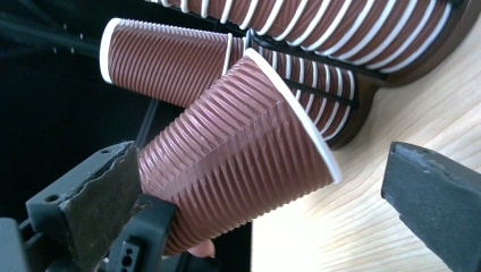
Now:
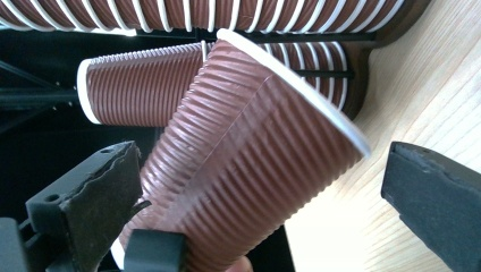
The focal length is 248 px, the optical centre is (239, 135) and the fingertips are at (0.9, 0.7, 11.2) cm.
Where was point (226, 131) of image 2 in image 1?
[235, 133]
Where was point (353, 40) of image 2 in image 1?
[366, 74]
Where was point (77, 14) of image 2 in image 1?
out of view
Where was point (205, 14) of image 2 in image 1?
[244, 12]
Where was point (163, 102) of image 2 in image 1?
[179, 80]
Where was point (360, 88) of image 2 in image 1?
[359, 119]
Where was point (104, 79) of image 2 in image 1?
[129, 43]
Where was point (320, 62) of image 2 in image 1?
[331, 85]
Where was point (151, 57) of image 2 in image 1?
[178, 35]
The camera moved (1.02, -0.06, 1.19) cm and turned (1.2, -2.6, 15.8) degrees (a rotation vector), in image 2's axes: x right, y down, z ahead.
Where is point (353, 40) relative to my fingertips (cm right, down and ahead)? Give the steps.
In image 1: (366, 74)
Lens distortion: small
Without the rotation = (366, 74) rotated by (-1.2, 2.6, -15.8) degrees = (358, 44)
Parallax in x = 358 - 353 = 5 px, too small to triangulate
Depth by eye: about 19.5 cm
Right of the camera = (x - centre x) * depth / focal length = (353 - 239) * 19.5 / 248 = 9.0 cm
Down from the camera = (y - centre y) * depth / focal length = (40 - 135) * 19.5 / 248 = -7.5 cm
Offset = (right, down, depth) - fingertips = (9.0, -7.5, 19.5) - (0.9, 0.7, 11.2) = (8.1, -8.2, 8.3) cm
Would closing now pinch that exact spot? no
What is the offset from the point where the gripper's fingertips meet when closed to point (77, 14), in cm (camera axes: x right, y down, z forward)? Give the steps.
In image 1: out of view, so can't triangulate
Depth by eye: about 15.1 cm
Right of the camera: about -10.0 cm
Down from the camera: about -7.5 cm
Offset = (right, down, depth) - fingertips = (-10.0, -7.5, 15.1) - (0.9, 0.7, 11.2) = (-10.9, -8.2, 3.9) cm
Would closing now pinch that exact spot? no
